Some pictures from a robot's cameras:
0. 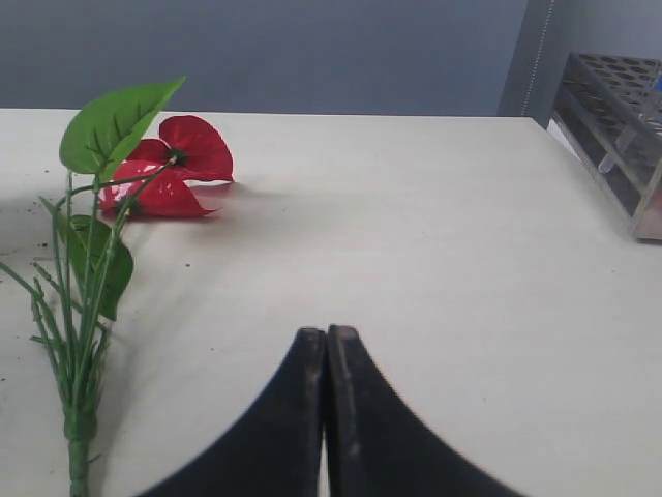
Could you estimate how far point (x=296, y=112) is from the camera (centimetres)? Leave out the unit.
103.0

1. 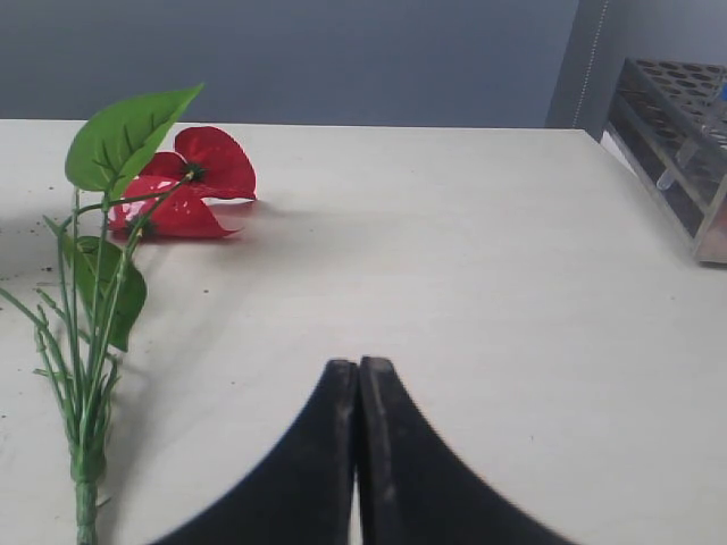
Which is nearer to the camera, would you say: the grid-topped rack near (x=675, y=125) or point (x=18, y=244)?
point (x=18, y=244)

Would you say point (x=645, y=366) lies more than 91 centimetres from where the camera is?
No

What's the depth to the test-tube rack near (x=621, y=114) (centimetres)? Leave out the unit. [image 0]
50.5

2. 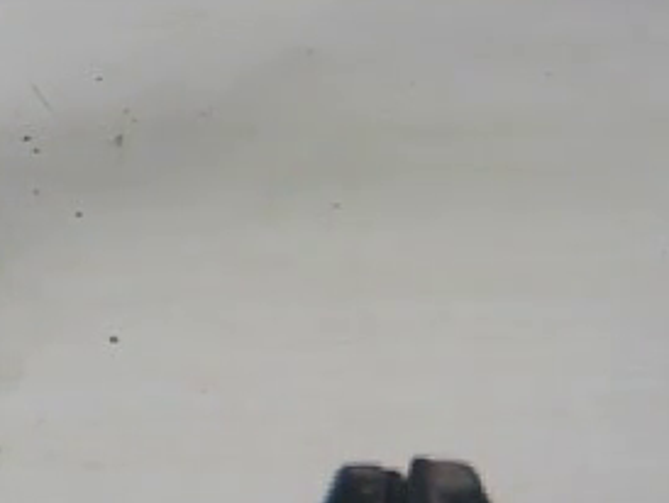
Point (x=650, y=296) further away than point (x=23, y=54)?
No

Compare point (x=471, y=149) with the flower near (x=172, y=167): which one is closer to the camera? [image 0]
flower near (x=172, y=167)

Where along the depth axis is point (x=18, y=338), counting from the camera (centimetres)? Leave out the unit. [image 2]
42.4

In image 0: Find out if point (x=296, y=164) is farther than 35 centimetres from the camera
Yes

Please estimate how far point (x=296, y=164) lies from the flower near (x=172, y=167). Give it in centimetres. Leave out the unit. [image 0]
15.1

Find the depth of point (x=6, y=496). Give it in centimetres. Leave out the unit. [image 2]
36.5

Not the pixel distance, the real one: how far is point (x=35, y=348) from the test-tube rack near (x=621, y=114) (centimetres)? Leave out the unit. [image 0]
54.2

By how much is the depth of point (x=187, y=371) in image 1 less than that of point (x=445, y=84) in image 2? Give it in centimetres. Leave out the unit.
22.4

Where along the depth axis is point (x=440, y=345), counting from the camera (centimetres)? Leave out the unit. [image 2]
41.8

